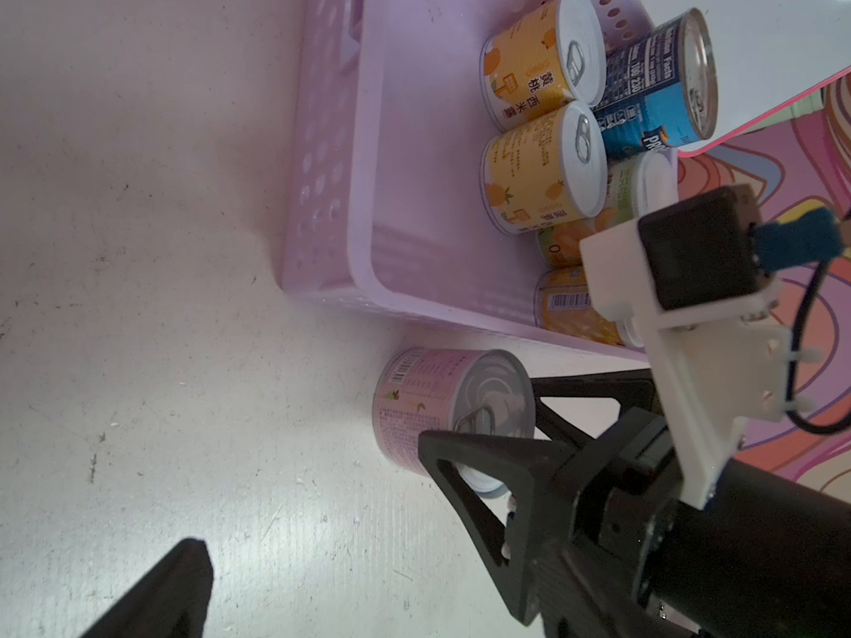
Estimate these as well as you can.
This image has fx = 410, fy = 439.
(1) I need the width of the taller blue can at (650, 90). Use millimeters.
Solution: roughly 87 millimeters
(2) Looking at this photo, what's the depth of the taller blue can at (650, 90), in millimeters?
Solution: roughly 292 millimeters
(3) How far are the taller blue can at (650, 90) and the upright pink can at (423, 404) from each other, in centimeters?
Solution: roughly 27.5 centimeters
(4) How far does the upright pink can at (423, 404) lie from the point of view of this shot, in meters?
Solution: roughly 0.215 meters
